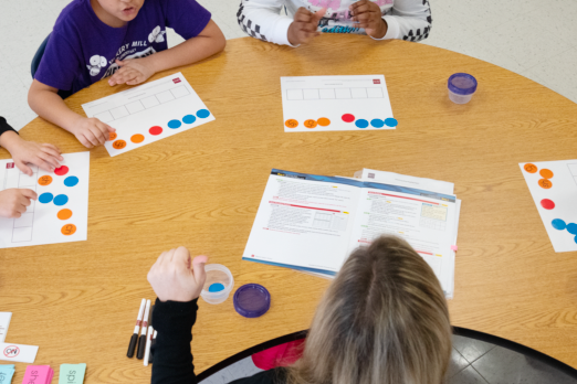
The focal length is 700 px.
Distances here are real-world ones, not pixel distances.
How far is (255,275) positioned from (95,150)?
54cm

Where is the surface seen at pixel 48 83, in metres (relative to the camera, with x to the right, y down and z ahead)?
(-0.62, -0.28, 1.83)

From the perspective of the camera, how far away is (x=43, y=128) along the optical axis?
5.73 ft

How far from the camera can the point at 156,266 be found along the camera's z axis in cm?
121

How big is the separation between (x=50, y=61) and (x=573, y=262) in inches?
53.7

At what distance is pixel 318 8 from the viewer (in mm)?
2125

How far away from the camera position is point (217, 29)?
78.1 inches

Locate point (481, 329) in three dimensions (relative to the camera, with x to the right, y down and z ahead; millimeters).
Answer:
(387, 276, 1382)

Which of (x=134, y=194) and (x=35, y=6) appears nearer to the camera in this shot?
(x=134, y=194)

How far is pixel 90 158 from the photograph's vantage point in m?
1.68

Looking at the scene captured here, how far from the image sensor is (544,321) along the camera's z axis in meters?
1.39

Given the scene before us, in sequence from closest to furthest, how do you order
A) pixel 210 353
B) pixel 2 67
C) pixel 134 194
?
pixel 210 353 → pixel 134 194 → pixel 2 67

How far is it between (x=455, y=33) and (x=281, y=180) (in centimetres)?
193

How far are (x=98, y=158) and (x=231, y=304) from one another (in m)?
0.53

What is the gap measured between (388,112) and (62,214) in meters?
0.84

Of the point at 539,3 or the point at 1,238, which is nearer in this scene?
the point at 1,238

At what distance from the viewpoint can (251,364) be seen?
213cm

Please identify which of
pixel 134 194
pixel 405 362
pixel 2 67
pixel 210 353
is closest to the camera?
pixel 405 362

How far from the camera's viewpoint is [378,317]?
93 cm

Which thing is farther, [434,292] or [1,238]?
[1,238]

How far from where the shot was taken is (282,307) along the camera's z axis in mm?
1403

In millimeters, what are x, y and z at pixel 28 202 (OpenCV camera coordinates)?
(-564, 24, 1535)

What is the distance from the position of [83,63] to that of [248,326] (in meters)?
0.93
